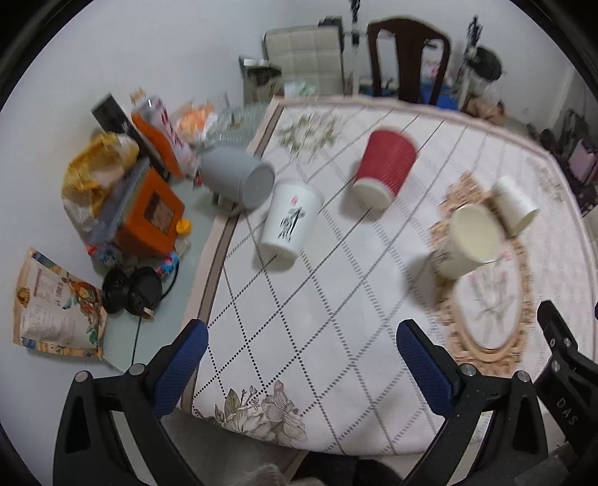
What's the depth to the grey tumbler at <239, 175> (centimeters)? 31 cm
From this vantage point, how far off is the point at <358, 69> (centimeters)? 158 cm
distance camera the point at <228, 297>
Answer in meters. 0.31 m
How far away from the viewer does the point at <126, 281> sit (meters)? 0.33 m
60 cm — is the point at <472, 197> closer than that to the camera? yes
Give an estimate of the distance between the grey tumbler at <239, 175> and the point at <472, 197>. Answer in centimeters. 40 cm
